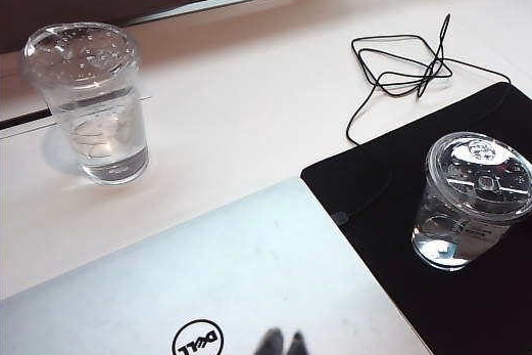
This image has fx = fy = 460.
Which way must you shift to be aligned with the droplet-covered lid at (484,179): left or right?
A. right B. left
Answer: A
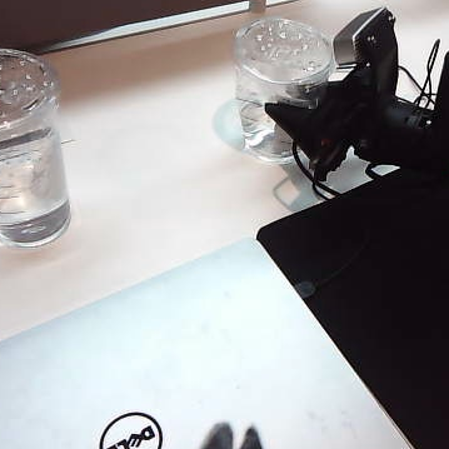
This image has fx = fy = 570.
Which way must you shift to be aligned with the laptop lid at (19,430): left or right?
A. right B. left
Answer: B
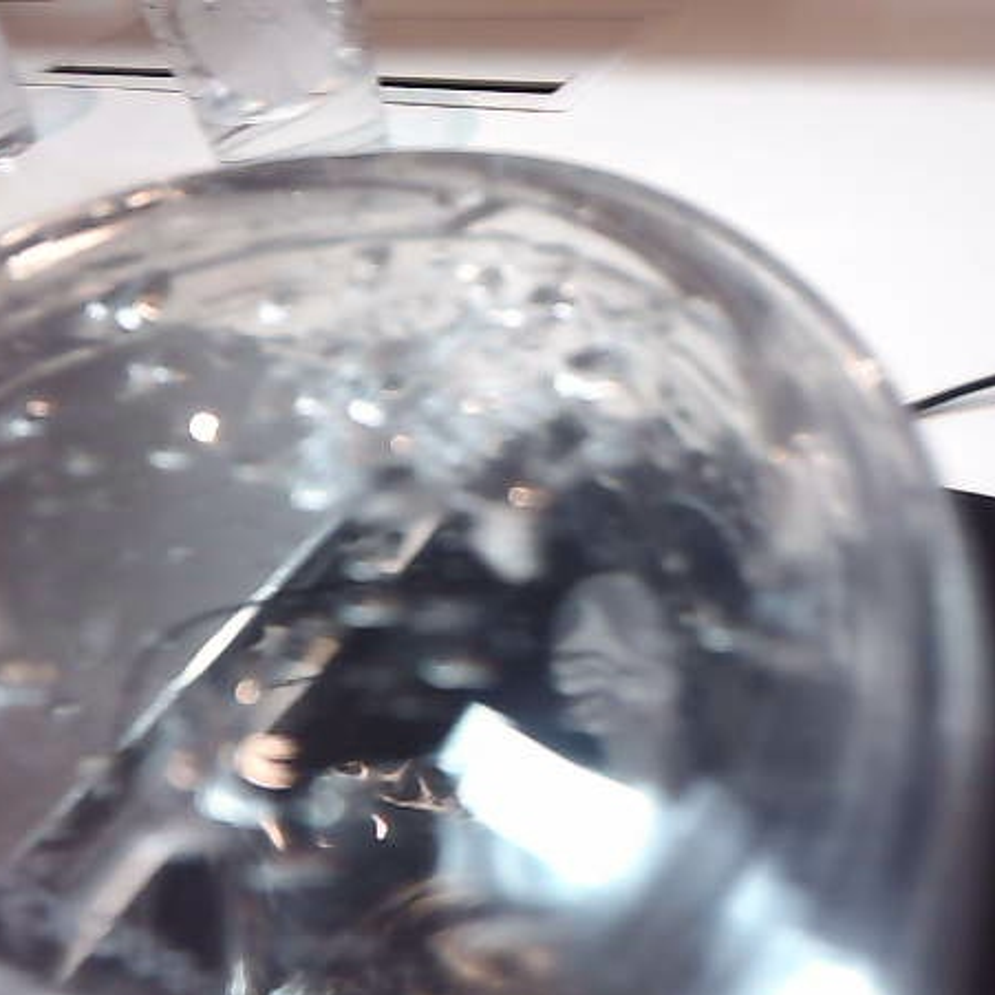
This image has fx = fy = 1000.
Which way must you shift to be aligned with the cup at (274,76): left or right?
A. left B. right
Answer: A
